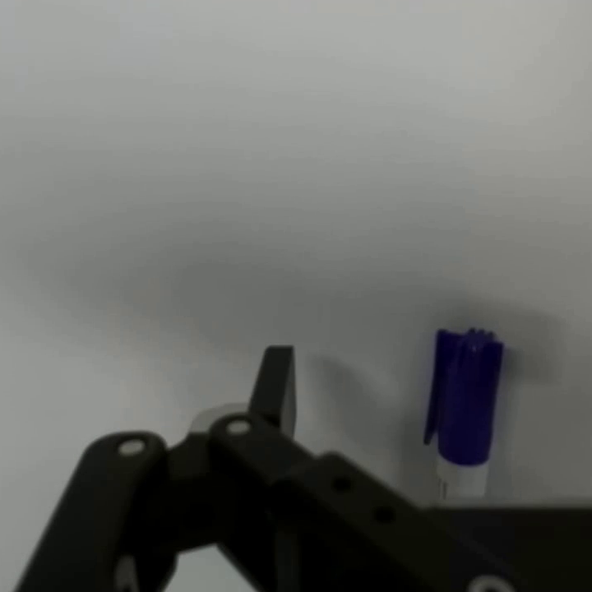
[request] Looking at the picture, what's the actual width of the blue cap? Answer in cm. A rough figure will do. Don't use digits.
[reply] Two centimetres.
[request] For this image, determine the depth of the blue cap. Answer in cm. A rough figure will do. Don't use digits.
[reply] Sixteen centimetres.
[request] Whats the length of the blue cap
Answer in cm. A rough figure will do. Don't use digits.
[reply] Four centimetres.
